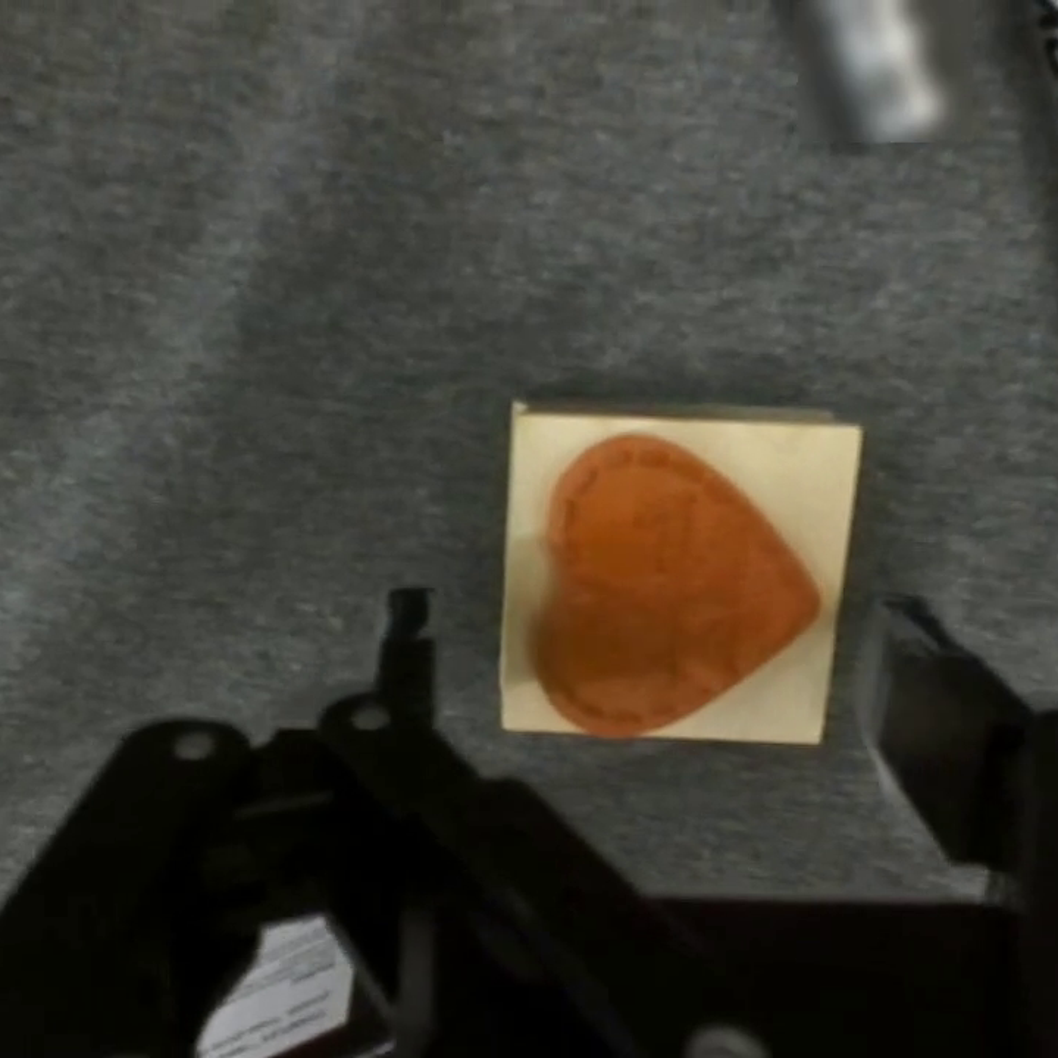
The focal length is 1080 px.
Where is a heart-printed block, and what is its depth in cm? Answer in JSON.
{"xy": [679, 597], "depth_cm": 16.7}
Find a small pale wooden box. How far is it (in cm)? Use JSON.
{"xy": [783, 453], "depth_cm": 16.3}
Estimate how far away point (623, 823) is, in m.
0.20
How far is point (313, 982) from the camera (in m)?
0.17
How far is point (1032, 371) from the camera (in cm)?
17.6
